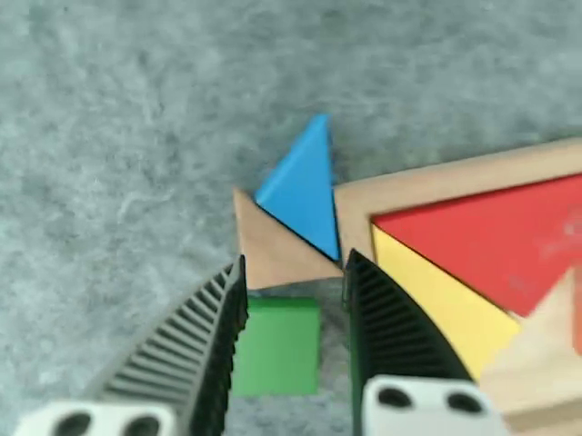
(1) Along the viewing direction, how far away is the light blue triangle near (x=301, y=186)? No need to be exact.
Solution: Somewhere near 13 cm.
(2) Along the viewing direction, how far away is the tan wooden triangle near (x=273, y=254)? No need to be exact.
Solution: Somewhere near 14 cm.
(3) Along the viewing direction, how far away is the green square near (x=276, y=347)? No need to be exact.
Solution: Somewhere near 15 cm.
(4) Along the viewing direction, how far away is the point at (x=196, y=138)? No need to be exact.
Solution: Somewhere near 13 cm.
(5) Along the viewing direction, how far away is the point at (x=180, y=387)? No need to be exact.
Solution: Somewhere near 8 cm.
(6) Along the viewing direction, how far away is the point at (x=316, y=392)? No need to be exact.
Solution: Somewhere near 15 cm.
